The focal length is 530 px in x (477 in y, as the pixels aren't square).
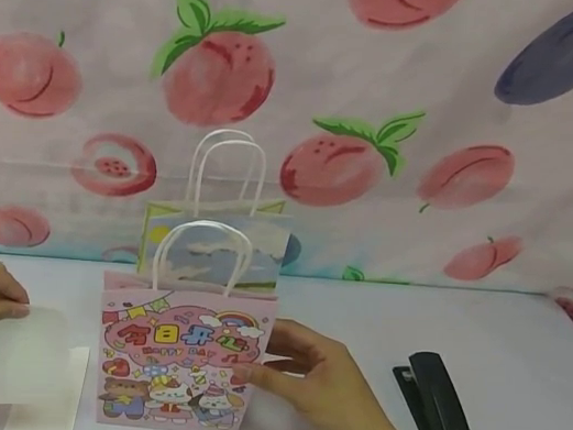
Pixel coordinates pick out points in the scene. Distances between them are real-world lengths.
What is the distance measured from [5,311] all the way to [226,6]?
34.0cm

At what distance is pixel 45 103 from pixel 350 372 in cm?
39.9

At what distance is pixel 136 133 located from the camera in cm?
54.4

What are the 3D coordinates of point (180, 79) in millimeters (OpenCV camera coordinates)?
(-100, -146, 509)

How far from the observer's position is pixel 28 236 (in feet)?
2.123

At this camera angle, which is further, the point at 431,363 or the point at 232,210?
the point at 431,363

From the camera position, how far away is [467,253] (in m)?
0.781

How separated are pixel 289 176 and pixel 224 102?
12.8cm

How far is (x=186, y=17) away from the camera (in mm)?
465

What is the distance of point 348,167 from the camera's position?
2.011 feet

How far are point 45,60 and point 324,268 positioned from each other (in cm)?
47.7

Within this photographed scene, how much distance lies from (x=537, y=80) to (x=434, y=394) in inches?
14.07

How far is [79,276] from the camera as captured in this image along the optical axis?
0.619 m

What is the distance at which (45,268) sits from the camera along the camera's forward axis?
0.622 m

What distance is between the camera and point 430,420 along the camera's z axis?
60.5 centimetres

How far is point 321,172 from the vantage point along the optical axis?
24.20 inches

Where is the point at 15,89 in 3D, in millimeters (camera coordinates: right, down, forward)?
(-260, -140, 477)

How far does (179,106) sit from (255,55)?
0.090 metres

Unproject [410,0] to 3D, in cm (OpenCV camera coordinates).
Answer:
(9.8, -19.8, 50.0)
